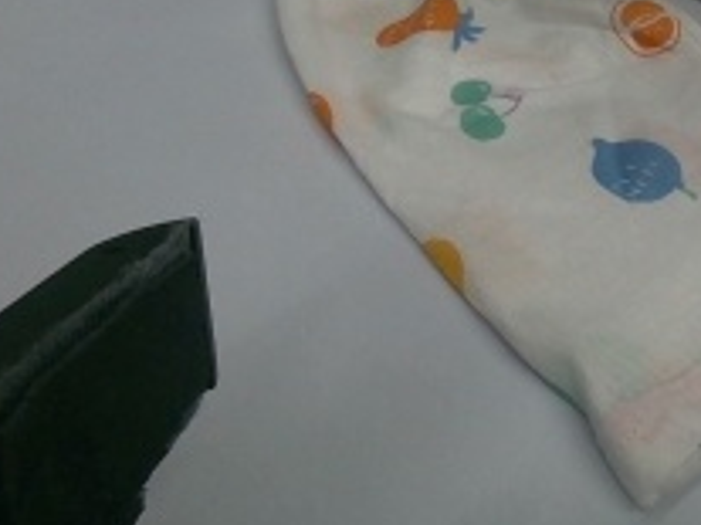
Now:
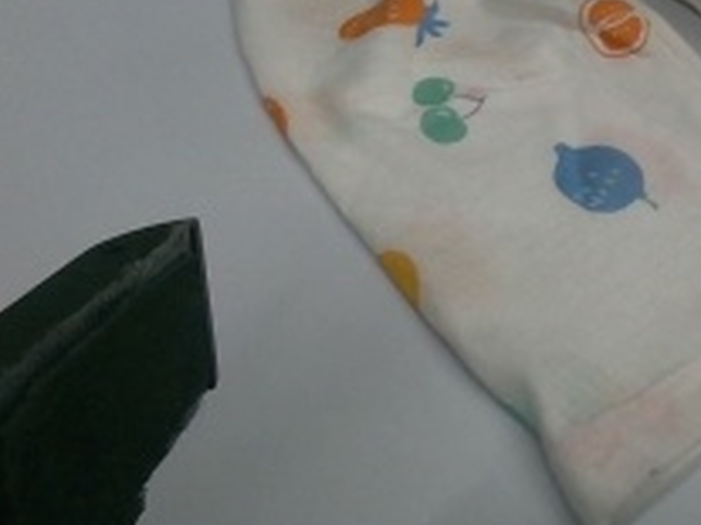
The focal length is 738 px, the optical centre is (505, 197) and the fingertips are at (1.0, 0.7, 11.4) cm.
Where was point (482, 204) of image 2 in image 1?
[522, 196]
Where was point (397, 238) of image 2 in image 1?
[441, 228]
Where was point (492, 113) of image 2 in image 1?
[530, 111]
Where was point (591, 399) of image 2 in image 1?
[637, 377]
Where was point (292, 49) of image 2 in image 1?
[334, 54]
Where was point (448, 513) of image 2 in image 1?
[497, 486]
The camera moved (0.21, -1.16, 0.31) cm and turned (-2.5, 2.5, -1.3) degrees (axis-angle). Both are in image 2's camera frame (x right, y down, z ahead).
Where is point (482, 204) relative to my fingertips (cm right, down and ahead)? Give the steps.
Same point in image 1: (522, 196)
Lens distortion: small
Corrected for the turn = (522, 196) rotated by (2.5, -2.5, 1.3) degrees = (490, 164)
Parallax in y = 164 - 204 = -40 px
Pixels from centre = 164 - 197 = -33 px
Depth = (focal length * move down - pixels from centre * move ahead) / parallax = (738 * (-1.16) - (-33) * 0.31) / (-40) = (-856.08 - (-10.23)) / (-40) = -845.85 / (-40) = 21.1 cm
Right of the camera = (x - centre x) * depth / focal length = (482 - 505) * 21.1 / 738 = -0.7 cm
Down from the camera = (y - centre y) * depth / focal length = (204 - 197) * 21.1 / 738 = 0.2 cm
Offset = (right, down, depth) - fingertips = (-0.7, 0.2, 21.1) - (1.0, 0.7, 11.4) = (-1.7, -0.5, 9.7) cm
Would closing now pinch that exact spot? no
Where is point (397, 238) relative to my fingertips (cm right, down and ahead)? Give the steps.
Same point in image 1: (441, 228)
Lens distortion: small
Corrected for the turn = (441, 228) rotated by (2.5, -2.5, 1.3) degrees = (408, 194)
Parallax in y = 194 - 238 = -44 px
Pixels from centre = 194 - 197 = -3 px
Depth = (focal length * move down - pixels from centre * move ahead) / parallax = (738 * (-1.16) - (-3) * 0.31) / (-44) = (-856.08 - (-0.93)) / (-44) = -855.15 / (-44) = 19.4 cm
Right of the camera = (x - centre x) * depth / focal length = (397 - 505) * 19.4 / 738 = -2.8 cm
Down from the camera = (y - centre y) * depth / focal length = (238 - 197) * 19.4 / 738 = 1.1 cm
Offset = (right, down, depth) - fingertips = (-2.8, 1.1, 19.4) - (1.0, 0.7, 11.4) = (-3.8, 0.4, 8.0) cm
Would closing now pinch that exact spot? no
